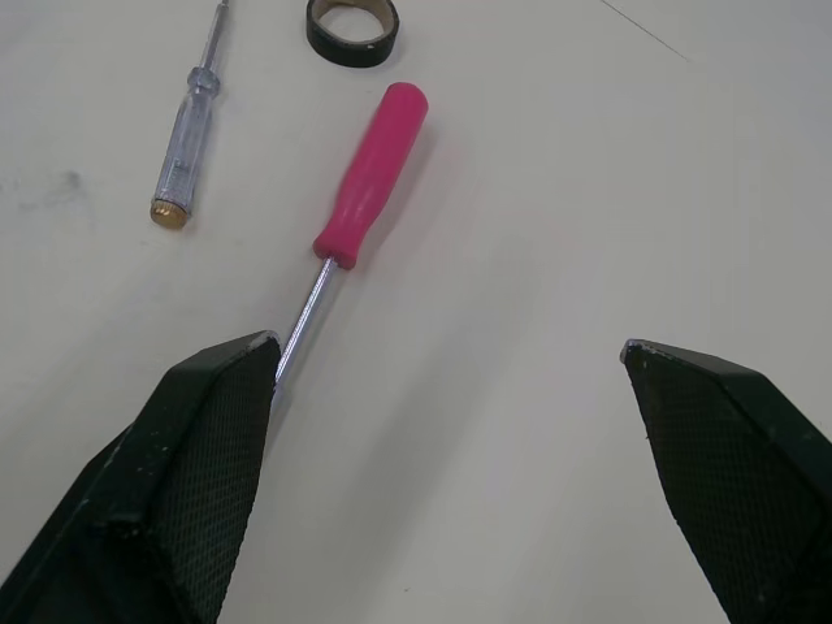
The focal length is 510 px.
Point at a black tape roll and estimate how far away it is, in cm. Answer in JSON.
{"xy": [371, 52], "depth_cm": 23.1}
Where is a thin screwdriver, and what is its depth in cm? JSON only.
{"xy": [368, 182], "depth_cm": 20.1}
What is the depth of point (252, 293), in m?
0.196
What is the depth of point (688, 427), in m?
0.079
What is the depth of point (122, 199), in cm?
19.3
